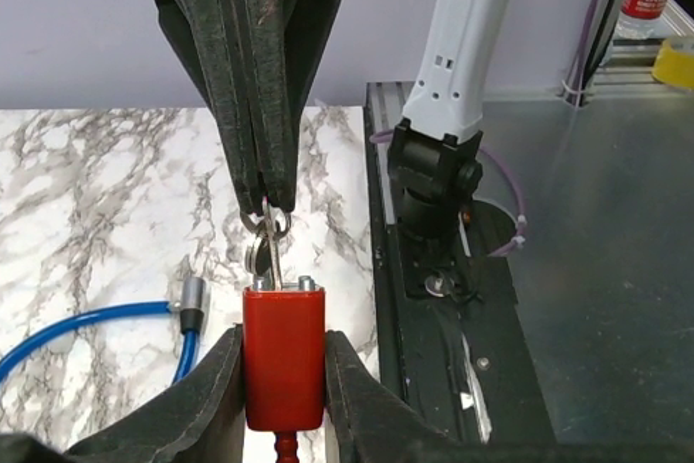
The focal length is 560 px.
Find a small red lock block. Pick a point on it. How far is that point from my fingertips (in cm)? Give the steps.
Where the fingertips would meet: at (287, 345), depth ≈ 14.9 cm
Small red lock block: at (281, 321), depth ≈ 11.9 cm
Ahead = object depth − fingertip depth = 11.9 − 14.9 = -3.0 cm
Right of the fingertips ≈ 0.0 cm
Down from the fingertips ≈ -0.9 cm
Distance = √(ahead² + right² + down²) = √((-3.0)² + 0.0² + (-0.9)²) = 3.1 cm
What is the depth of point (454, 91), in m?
0.481
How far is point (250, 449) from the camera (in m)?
0.479
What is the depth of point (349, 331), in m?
0.558
